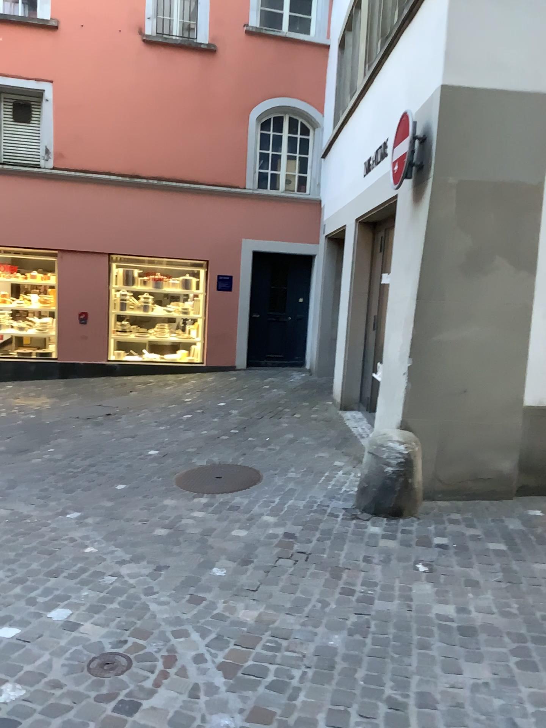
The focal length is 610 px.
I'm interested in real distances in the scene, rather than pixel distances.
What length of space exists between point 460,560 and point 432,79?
3.21 metres

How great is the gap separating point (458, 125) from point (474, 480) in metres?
2.52

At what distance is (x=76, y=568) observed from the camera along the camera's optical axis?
10.7ft

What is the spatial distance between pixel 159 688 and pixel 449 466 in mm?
2759

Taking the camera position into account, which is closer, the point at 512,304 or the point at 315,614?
the point at 315,614

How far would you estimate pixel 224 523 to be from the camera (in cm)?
398

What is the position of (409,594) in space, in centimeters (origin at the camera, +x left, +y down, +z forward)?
(-69, 120, 306)

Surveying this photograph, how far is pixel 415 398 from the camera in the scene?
4.35m

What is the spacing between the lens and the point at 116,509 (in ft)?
13.7

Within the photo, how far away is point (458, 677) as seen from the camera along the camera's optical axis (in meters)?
2.38

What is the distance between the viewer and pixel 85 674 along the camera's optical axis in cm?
233

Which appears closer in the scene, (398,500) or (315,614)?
(315,614)

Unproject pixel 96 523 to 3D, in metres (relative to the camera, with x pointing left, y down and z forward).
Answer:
(1.13, 1.08, 3.92)

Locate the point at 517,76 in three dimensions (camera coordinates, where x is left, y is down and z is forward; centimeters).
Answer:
(-168, -191, 414)

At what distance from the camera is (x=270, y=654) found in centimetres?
253

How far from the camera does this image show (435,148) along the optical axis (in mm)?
4230

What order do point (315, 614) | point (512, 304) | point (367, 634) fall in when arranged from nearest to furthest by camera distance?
1. point (367, 634)
2. point (315, 614)
3. point (512, 304)

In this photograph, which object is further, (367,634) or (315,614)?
(315,614)

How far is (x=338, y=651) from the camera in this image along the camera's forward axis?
8.36ft

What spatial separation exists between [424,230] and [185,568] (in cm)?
274

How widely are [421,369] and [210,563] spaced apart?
2.00 meters

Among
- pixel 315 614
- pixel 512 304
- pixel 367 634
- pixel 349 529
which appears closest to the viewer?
pixel 367 634

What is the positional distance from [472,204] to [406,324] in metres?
0.95
